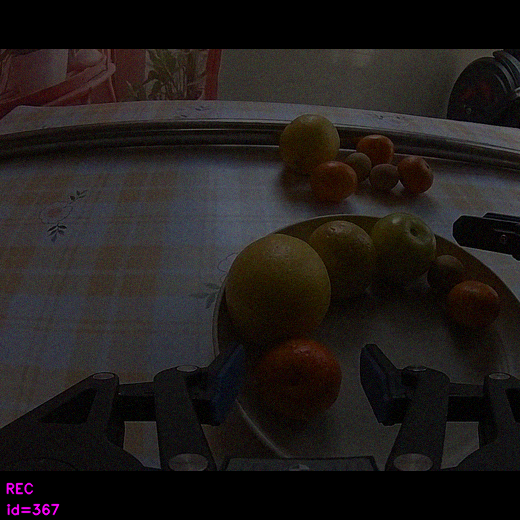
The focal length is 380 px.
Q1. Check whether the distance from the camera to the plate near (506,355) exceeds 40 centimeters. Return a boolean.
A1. false

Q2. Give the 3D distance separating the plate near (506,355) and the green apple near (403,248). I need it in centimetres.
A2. 9.9 centimeters

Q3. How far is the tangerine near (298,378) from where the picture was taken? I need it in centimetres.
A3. 15.9 centimeters

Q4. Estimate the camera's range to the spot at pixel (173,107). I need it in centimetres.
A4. 46.7 centimeters

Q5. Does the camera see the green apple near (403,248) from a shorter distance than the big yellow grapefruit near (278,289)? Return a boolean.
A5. false

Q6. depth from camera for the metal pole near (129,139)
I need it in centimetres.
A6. 36.4 centimeters

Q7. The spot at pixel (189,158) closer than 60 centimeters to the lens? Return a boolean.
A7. true

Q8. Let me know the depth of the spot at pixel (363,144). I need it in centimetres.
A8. 36.4 centimeters

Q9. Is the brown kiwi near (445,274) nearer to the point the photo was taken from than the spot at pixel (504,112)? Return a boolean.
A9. true

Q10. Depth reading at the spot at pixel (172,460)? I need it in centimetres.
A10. 6.3 centimeters

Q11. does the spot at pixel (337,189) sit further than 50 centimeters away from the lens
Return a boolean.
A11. false

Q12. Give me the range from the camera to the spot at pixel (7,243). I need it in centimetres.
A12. 26.0 centimeters

